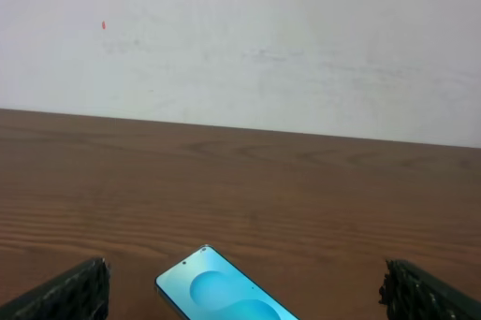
Q: How far should you strafe to line up with the phone at 225,307, in mm?
A: The lateral shift required before the jaws line up with the phone at 225,307 is 17 millimeters to the left.
Q: Can you tell how far the phone at 225,307 is from the camera, in mm?
A: The distance from the camera to the phone at 225,307 comes out to 261 millimeters.
Q: In the gripper's own coordinates, how far up or down is the phone at 225,307 from its approach axis, in mm?
A: The up/down offset of the phone at 225,307 from the tool axis, in the tool frame, is 150 millimeters down.
